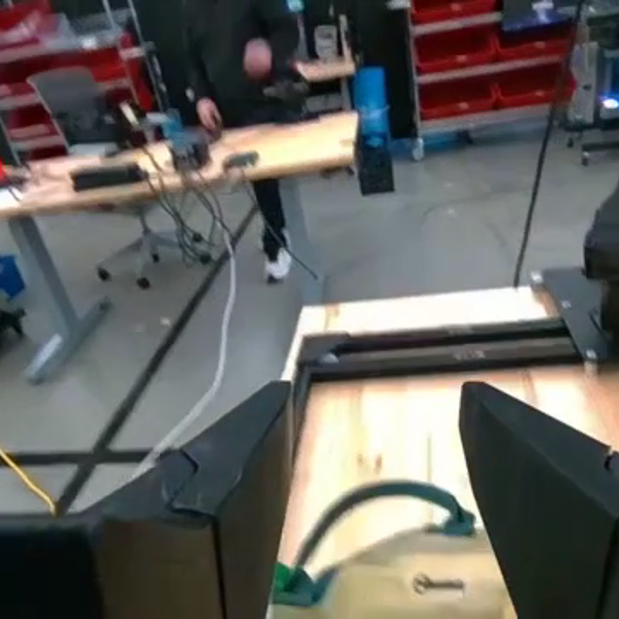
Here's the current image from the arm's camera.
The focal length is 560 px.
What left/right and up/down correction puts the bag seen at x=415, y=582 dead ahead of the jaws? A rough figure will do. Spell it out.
Right four centimetres, down eighteen centimetres.
